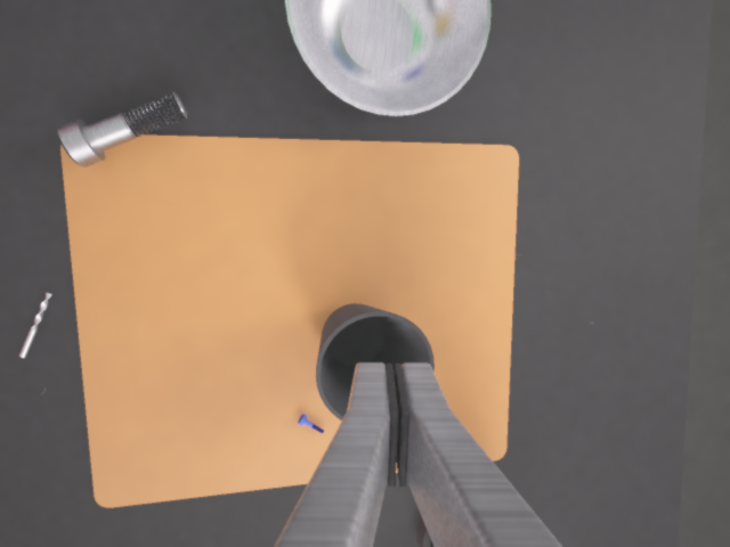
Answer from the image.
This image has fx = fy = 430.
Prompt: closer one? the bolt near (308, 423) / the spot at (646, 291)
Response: the bolt near (308, 423)

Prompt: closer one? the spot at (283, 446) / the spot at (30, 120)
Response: the spot at (30, 120)

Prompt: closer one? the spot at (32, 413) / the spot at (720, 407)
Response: the spot at (32, 413)

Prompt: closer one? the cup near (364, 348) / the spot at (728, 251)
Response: the cup near (364, 348)

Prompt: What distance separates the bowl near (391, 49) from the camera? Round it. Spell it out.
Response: thirty-six centimetres

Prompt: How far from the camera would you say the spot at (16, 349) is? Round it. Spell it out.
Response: thirty-four centimetres

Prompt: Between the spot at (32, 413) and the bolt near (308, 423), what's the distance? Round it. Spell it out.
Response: twenty-two centimetres

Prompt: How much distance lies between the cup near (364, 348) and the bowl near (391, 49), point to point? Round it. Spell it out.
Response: twenty-six centimetres

